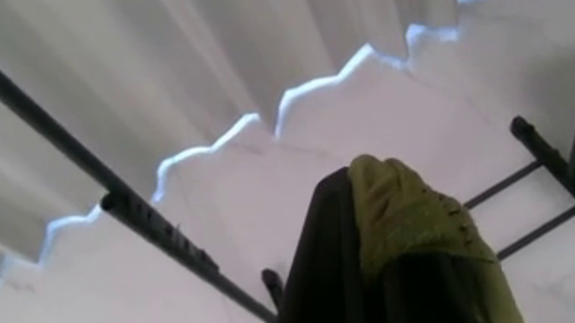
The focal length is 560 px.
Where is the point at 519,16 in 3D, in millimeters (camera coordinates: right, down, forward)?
(652, -405, 1528)

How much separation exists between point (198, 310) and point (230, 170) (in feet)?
1.33

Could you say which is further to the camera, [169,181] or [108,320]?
[169,181]

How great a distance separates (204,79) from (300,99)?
0.30 m

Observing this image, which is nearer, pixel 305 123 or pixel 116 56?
pixel 116 56

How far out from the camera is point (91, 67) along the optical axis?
132.6cm

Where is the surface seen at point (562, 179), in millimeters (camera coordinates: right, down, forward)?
(631, 41, 1225)

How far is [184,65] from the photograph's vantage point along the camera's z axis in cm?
141.4

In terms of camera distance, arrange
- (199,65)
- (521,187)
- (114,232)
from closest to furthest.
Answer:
(521,187)
(199,65)
(114,232)

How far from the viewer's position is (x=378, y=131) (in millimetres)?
1482

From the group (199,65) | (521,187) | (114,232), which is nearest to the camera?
(521,187)

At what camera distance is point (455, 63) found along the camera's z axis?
4.973 ft

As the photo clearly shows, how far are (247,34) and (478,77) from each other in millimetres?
623

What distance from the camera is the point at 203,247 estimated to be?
1469 mm

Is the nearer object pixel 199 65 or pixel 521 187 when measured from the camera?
pixel 521 187

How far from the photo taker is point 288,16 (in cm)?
141.8

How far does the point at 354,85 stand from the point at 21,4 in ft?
2.83

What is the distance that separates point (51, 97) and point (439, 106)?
37.90 inches

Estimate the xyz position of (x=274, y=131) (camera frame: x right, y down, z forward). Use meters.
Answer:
(-0.031, -0.082, 1.592)

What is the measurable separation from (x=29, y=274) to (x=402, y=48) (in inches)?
49.55

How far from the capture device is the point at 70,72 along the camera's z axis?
131.4 centimetres

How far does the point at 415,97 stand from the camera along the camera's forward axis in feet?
4.91

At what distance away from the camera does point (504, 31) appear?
4.984ft
